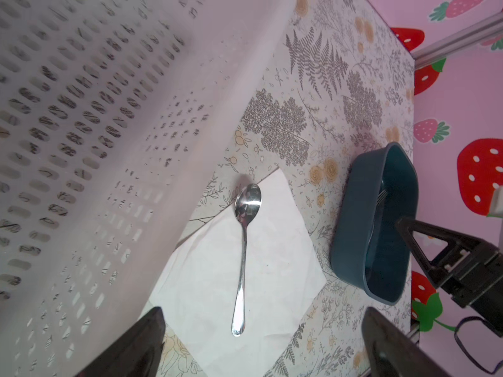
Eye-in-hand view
Operator: Looking at this image, would you say the perforated white basket located at [113, 88] sits more than 350mm from the gripper's fingertips in a direct line?
(A) Yes
(B) No
Robot: B
Operator: Which way in the image, up or down, should the robot move the white paper napkin located at [194, 292] to put it at the floral cloth located at [330, 105]?
(A) up
(B) down
Robot: A
Operator: The perforated white basket located at [113, 88] stays put; if you carried the floral cloth located at [330, 105] there, would you move it right or left across the image?
(A) left
(B) right
Robot: A
Operator: Which way, left or right, should the silver spoon located at [249, 198] be dragged across the image to reach the perforated white basket located at [113, 88]?
(A) right
(B) left
Robot: B
Operator: The white paper napkin located at [194, 292] left of the hand?
(A) Yes
(B) No
Robot: A
